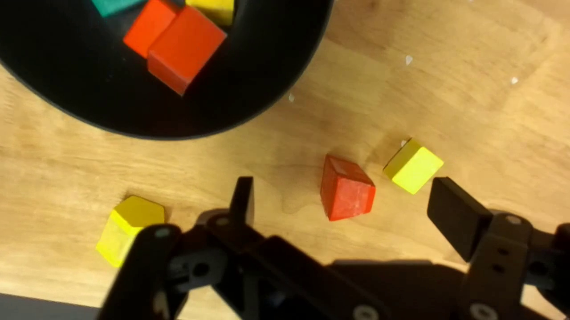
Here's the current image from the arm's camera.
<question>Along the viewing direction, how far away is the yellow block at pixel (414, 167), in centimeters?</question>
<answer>26.5 cm</answer>
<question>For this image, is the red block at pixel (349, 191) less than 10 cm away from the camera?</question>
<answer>No</answer>
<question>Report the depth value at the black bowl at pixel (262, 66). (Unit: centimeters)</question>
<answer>20.0 cm</answer>
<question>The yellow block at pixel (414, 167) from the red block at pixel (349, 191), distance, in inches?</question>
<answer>2.5 in</answer>
